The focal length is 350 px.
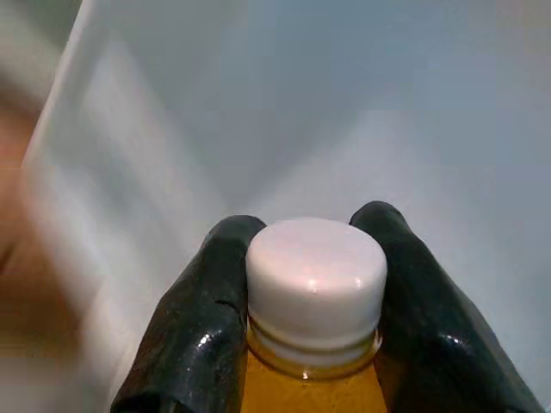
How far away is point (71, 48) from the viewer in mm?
171

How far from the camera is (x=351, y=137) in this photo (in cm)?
15.6

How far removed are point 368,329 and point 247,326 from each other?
23 millimetres

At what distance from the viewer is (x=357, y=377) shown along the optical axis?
66mm

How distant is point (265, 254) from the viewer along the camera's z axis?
66 millimetres

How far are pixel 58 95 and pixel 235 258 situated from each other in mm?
172

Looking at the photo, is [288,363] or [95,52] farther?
[95,52]

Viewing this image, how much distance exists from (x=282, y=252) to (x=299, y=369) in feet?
0.071

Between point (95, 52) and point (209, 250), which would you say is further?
point (95, 52)

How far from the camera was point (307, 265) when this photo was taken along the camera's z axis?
0.063 m

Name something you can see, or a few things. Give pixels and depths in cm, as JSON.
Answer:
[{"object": "white cap", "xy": [315, 280], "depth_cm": 6.0}, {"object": "orange bottle", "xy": [310, 379], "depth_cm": 6.4}]

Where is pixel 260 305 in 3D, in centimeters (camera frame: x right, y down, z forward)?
(-0.2, 1.9, 6.4)

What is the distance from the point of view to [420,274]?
0.063m

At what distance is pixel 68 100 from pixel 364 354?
194mm

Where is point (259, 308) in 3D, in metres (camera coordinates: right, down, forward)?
(-0.003, 0.020, 0.064)

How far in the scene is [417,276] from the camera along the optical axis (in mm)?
63

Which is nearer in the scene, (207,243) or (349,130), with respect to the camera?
(207,243)

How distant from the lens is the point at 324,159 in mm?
169
